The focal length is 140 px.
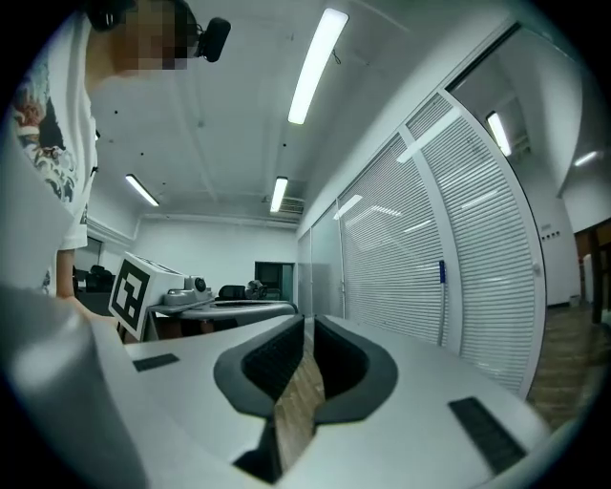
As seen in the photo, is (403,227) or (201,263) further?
(201,263)

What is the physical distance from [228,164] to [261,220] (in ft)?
5.692

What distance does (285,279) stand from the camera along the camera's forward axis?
4.381m

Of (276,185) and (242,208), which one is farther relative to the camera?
(242,208)

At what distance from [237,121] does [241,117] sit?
0.334 feet

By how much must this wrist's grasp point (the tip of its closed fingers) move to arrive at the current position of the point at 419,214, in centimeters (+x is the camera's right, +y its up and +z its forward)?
(78.5, 25.5, 74.6)

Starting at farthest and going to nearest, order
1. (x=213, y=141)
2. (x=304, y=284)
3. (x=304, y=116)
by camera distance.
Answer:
(x=304, y=284) → (x=213, y=141) → (x=304, y=116)

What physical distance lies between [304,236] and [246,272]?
1934mm

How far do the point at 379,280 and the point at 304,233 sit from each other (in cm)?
263.4

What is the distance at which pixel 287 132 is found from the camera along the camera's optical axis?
2.229 m

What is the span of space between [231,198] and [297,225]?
207.8 centimetres

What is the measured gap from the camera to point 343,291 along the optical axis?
1.739 m

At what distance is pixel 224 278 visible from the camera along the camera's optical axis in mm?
3610

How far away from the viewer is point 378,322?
1135 millimetres

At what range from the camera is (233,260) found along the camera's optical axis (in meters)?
3.784

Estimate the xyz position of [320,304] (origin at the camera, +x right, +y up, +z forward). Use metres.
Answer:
(0.206, -1.069, 2.397)

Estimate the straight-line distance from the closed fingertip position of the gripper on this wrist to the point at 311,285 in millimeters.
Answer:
2898

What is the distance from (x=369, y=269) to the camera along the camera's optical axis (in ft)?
4.397

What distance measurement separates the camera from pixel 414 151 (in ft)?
2.754

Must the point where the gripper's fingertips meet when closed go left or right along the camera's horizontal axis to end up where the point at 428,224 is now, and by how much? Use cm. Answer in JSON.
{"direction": "right", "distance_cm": 79.8}

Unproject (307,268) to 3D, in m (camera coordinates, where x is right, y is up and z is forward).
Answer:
(-0.015, -0.586, 3.234)

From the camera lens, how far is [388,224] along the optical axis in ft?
3.778

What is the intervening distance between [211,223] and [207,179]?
1361mm

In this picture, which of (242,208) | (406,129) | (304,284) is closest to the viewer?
(406,129)

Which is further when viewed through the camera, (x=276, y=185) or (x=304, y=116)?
(x=276, y=185)

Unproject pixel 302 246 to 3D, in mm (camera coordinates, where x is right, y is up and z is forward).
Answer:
(-170, -100, 3811)

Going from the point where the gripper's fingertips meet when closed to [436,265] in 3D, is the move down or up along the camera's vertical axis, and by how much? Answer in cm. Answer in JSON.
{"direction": "down", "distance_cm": 8.3}
